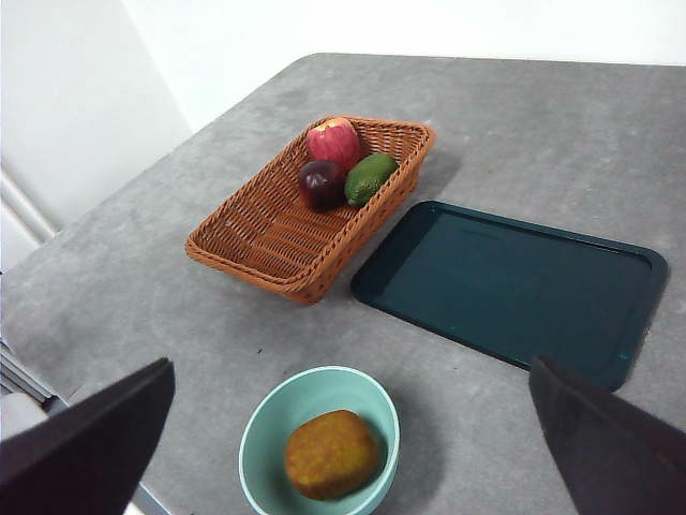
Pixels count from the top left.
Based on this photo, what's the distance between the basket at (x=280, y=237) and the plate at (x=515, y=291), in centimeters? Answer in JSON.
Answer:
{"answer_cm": 28.6}
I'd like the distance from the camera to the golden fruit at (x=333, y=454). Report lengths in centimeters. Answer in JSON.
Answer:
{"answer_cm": 34.5}
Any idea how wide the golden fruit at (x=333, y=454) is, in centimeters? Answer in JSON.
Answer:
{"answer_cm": 6.6}
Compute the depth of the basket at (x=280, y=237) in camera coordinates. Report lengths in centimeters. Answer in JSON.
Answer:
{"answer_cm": 59.8}
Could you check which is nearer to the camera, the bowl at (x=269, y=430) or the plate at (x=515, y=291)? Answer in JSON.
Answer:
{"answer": "bowl"}
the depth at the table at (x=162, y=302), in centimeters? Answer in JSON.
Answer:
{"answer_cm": 58.3}
